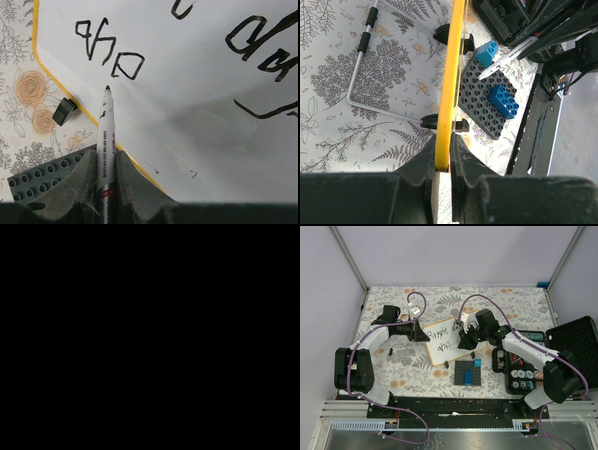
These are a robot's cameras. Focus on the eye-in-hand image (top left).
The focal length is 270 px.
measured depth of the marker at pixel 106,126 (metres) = 0.148
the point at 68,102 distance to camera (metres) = 0.241
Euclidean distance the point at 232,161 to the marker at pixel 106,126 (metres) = 0.084
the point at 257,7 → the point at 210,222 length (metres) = 0.113
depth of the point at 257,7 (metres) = 0.123
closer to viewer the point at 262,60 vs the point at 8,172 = point at 262,60
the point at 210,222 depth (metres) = 0.033
